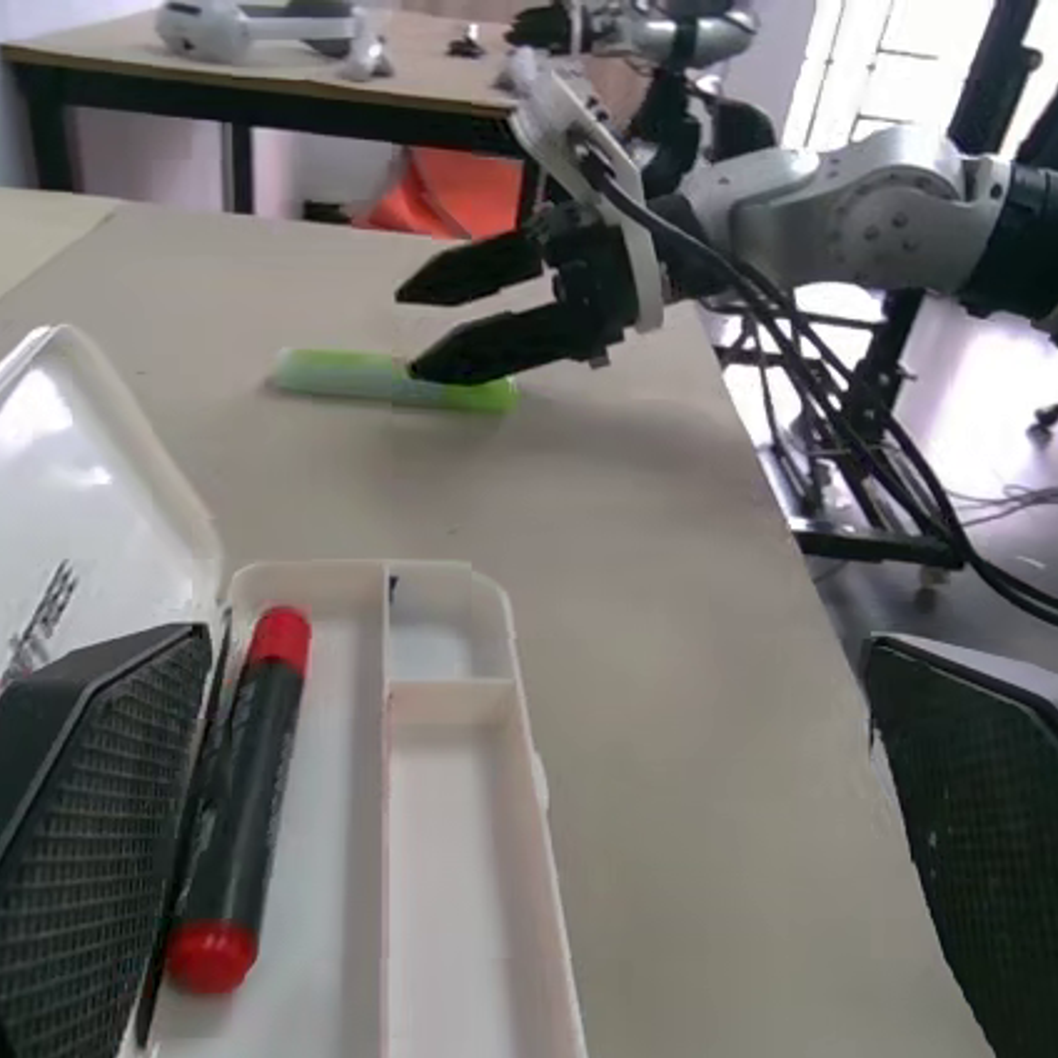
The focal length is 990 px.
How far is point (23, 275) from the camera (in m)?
0.551
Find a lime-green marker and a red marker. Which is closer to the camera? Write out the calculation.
Lime-green marker: pixel (308, 373), depth ≈ 45.1 cm
Red marker: pixel (213, 941), depth ≈ 19.7 cm
Depths: 19.7 < 45.1
Closer to the camera: red marker
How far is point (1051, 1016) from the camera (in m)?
0.069
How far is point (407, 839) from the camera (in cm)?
24.0
